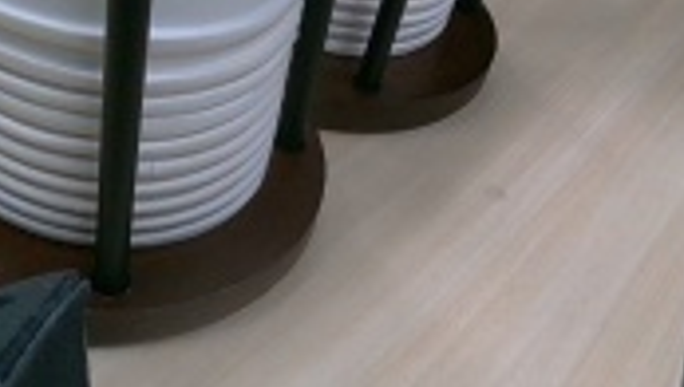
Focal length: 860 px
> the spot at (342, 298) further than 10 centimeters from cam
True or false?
true
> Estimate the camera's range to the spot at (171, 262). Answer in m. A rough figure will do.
0.18 meters from the camera.
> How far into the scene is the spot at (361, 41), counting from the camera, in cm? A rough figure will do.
Looks like 25 centimeters.
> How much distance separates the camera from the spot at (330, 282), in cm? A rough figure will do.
Roughly 20 centimeters from the viewpoint.
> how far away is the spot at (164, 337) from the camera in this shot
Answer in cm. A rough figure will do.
About 18 centimeters.
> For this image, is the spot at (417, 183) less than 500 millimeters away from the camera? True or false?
true
